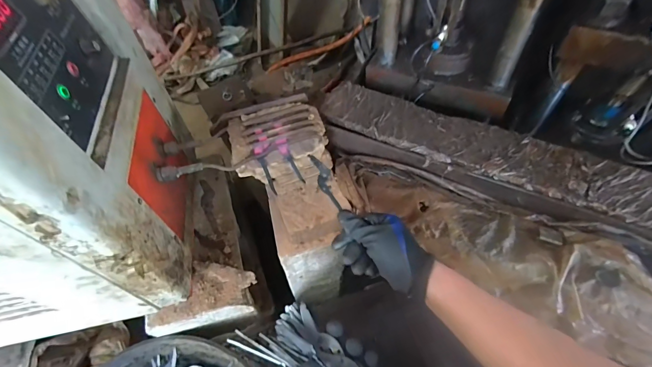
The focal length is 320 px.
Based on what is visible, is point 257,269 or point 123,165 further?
point 257,269

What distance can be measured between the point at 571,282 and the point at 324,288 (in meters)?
0.447

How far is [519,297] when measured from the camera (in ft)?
1.574

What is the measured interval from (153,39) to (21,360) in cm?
147.1

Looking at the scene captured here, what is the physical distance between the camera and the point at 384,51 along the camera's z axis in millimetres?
666

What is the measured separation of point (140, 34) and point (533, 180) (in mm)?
1828

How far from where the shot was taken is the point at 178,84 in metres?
1.622

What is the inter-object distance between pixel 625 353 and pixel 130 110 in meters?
0.795

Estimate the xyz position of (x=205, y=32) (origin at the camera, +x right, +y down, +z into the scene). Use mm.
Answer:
(-674, -845, 1782)

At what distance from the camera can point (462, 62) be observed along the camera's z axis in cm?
64.0

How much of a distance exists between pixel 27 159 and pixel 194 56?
5.479 ft

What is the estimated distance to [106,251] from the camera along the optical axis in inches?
14.54

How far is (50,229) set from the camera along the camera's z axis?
31.3 cm

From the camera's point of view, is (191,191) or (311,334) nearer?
(311,334)

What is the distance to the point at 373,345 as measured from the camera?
1.496 feet

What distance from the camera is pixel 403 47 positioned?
723 mm

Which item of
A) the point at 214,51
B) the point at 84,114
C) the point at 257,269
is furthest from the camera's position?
the point at 214,51

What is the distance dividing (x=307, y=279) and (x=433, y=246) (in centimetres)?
28.1

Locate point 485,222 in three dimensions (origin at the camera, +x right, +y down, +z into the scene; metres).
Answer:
(0.258, 0.064, 0.516)

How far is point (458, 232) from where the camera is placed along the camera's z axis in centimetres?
49.9

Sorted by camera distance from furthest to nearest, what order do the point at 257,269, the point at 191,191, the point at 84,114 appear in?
the point at 257,269
the point at 191,191
the point at 84,114

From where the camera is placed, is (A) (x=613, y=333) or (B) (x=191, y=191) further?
(B) (x=191, y=191)

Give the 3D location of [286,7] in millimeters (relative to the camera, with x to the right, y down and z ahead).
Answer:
(-194, -871, 1576)
